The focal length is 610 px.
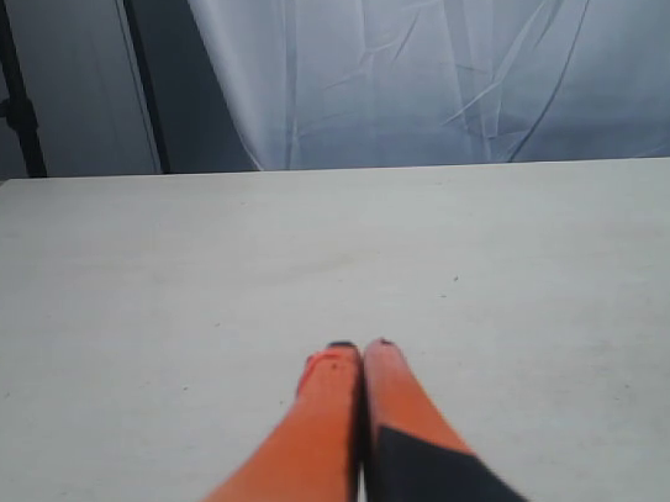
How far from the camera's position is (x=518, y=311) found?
44.5 centimetres

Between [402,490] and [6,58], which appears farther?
[6,58]

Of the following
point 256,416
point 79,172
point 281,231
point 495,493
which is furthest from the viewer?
point 79,172

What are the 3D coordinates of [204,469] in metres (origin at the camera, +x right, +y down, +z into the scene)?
(-0.071, 0.119, 0.342)

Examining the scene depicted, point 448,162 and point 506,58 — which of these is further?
point 448,162

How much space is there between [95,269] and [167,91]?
589 millimetres

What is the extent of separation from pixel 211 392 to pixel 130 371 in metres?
0.06

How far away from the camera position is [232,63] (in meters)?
0.70

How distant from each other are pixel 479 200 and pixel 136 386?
0.36 metres

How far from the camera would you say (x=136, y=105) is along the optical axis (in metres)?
1.04

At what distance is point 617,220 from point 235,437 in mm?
393

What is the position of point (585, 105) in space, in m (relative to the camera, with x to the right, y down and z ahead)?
(0.307, -0.178, 0.731)

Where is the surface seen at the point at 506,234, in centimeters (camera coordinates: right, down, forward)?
(15.3, -1.4, 53.9)

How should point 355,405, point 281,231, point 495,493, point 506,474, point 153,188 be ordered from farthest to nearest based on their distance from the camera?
point 153,188, point 281,231, point 506,474, point 355,405, point 495,493

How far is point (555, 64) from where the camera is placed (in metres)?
0.71

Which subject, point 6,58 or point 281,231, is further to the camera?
point 6,58

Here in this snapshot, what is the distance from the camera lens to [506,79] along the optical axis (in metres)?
0.72

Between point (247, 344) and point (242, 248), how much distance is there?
0.438ft

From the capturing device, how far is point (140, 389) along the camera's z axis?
400 millimetres

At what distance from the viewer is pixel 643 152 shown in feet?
2.49

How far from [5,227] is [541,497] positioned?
1.748 ft

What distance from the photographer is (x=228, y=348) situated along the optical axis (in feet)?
1.40

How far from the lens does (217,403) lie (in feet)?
1.26
